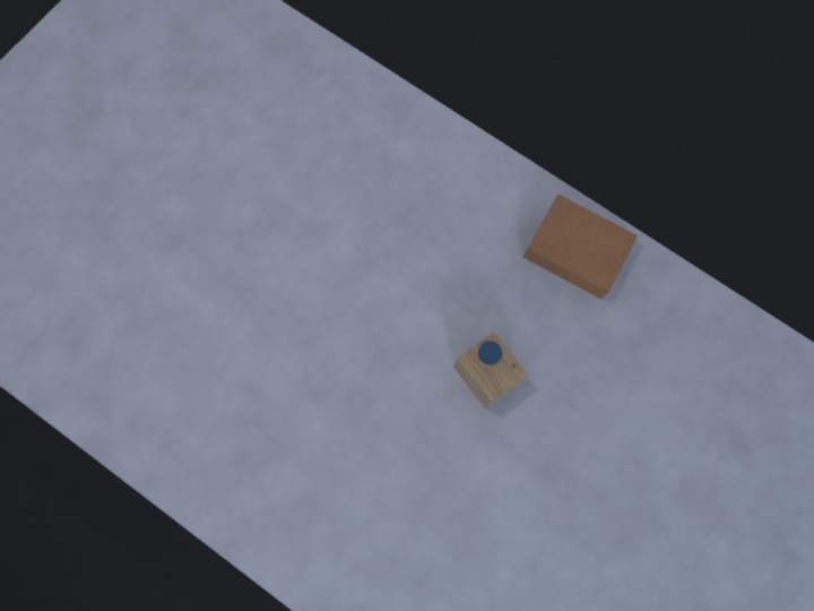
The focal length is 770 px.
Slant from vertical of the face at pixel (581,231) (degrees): 90
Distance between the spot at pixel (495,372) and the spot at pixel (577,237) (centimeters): 26.0
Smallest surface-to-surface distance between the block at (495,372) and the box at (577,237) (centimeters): 14.9
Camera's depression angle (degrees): 74
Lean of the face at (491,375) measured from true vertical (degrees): 90
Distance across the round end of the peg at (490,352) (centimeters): 3.4
